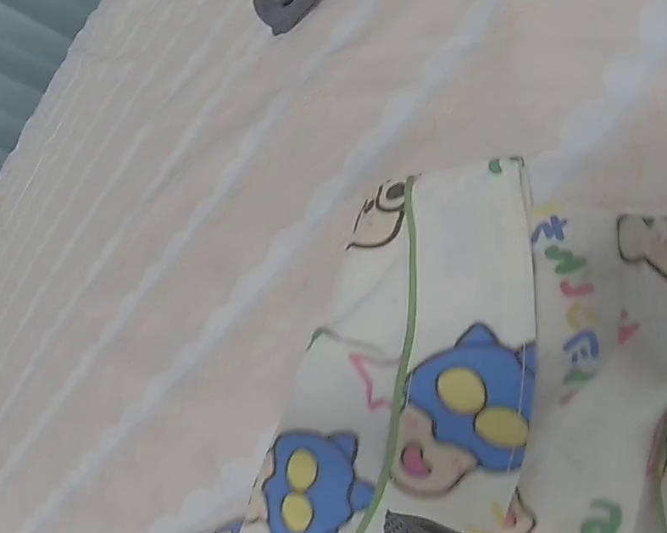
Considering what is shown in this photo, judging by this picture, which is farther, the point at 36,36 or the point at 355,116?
the point at 36,36

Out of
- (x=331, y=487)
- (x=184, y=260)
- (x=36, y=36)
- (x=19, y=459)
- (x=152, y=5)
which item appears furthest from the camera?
(x=36, y=36)

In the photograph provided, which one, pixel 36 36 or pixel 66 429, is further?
pixel 36 36

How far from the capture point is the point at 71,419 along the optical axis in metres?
0.278

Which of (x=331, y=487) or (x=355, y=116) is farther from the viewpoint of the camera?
(x=355, y=116)

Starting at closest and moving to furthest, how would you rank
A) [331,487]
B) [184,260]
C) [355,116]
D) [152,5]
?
1. [331,487]
2. [355,116]
3. [184,260]
4. [152,5]

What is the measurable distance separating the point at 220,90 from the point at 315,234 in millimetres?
169

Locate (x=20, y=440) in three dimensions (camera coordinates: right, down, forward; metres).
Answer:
(-0.281, 0.165, 0.317)

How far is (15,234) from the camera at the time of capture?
54.1cm

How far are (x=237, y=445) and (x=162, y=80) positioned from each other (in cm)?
34.9

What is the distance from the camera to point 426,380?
13.8 cm

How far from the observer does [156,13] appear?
471 mm

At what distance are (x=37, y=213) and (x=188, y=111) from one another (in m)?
0.334

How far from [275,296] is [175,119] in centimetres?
21.0

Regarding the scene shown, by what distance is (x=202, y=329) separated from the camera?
0.234 m

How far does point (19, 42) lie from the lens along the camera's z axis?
896mm

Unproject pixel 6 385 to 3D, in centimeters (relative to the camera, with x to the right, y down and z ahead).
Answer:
(-35.2, 13.2, 37.9)

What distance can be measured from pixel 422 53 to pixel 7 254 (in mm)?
627

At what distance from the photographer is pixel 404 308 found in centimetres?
15.1

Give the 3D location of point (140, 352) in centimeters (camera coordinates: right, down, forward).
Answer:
(-12.1, 5.5, 25.8)

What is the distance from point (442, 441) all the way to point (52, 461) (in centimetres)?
30.5

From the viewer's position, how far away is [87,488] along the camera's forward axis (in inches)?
9.39

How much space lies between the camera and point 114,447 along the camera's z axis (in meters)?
0.238
